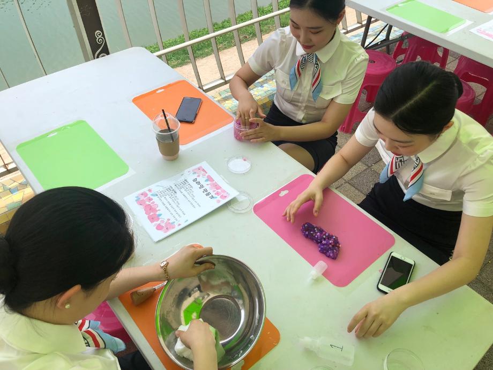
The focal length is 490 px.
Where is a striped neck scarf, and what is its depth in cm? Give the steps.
Pixel: (314, 75)
Endpoints: (302, 55), (315, 100)
Size in the image = √((315 - 302)² + (100 - 55)²) = 47 px
Physical size ≈ 17.2 cm
Distance = focal length × physical size / size in the image = 490 × 17.2 / 47 = 179.3 cm
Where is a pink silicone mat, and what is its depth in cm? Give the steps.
Pixel: (333, 221)
Endpoints: (265, 198), (378, 257)
Size in the image = √((378 - 265)² + (257 - 198)²) = 127 px
Physical size ≈ 36.4 cm
Distance = focal length × physical size / size in the image = 490 × 36.4 / 127 = 140.4 cm
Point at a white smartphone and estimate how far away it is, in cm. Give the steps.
Pixel: (395, 272)
Endpoints: (381, 291), (406, 257)
Size in the image = √((406 - 381)² + (291 - 257)²) = 42 px
Physical size ≈ 11.3 cm
Distance = focal length × physical size / size in the image = 490 × 11.3 / 42 = 131.8 cm
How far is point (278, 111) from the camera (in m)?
2.092
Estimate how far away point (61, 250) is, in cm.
101.2
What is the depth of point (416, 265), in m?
1.338
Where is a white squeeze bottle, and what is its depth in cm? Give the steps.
Pixel: (330, 349)
Endpoints: (299, 339), (353, 357)
Size in the image = √((353 - 299)² + (357 - 339)²) = 57 px
Physical size ≈ 13.7 cm
Distance = focal length × physical size / size in the image = 490 × 13.7 / 57 = 117.8 cm
